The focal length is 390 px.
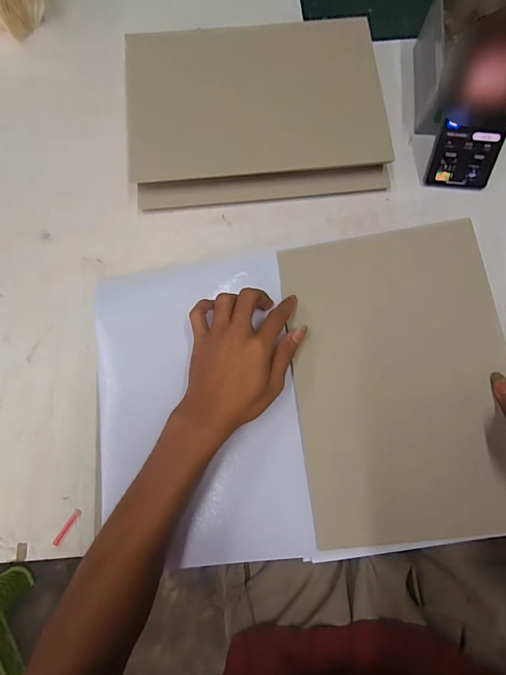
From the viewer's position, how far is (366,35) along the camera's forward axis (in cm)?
48.6

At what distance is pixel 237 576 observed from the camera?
0.477 m

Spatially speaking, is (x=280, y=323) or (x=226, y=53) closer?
(x=280, y=323)

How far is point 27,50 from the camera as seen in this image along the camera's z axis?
0.532 m

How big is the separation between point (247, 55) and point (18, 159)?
12.49 inches

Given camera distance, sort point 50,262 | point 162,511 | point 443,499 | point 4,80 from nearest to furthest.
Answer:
point 162,511 < point 443,499 < point 50,262 < point 4,80

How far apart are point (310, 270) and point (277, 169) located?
16.4cm

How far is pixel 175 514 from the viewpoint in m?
0.330

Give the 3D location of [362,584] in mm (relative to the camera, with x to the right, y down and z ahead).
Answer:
(129, 291, 456)

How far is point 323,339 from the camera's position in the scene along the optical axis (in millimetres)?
403

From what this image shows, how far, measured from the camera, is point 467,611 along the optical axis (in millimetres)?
441

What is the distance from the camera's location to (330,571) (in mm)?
480

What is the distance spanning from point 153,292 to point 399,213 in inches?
12.28

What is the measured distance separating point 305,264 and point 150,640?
41.89 inches

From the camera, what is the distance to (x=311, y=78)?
0.478 metres

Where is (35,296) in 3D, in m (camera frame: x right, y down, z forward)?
(-0.253, -0.048, 0.451)

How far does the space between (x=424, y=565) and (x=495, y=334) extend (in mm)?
304

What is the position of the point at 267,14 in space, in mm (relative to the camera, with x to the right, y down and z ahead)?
(21, -464, 556)

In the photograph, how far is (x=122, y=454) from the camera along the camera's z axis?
403mm

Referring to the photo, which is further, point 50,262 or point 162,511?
point 50,262

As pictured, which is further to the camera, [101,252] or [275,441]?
[101,252]

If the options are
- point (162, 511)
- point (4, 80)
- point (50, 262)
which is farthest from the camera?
point (4, 80)

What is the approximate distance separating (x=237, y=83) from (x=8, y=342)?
416 millimetres
